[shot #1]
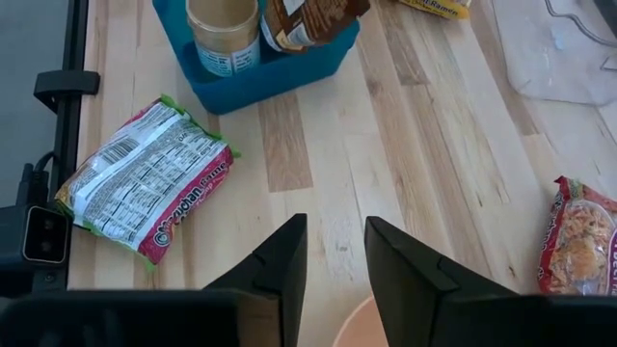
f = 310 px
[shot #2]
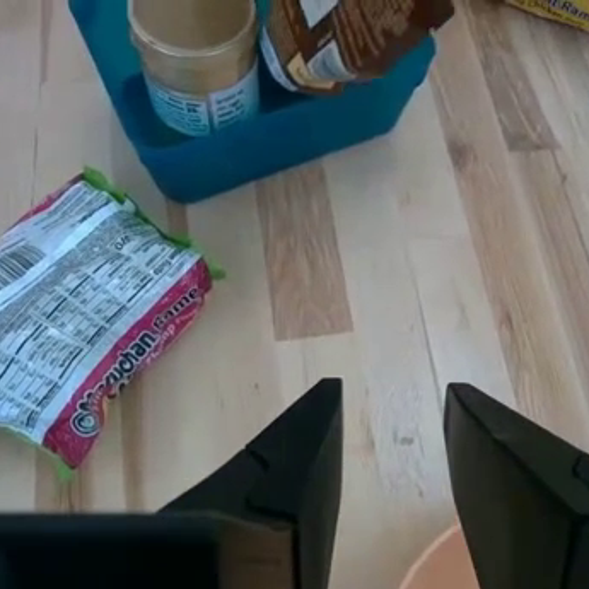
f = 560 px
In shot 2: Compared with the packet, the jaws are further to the right in the image.
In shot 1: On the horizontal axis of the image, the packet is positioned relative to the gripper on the left.
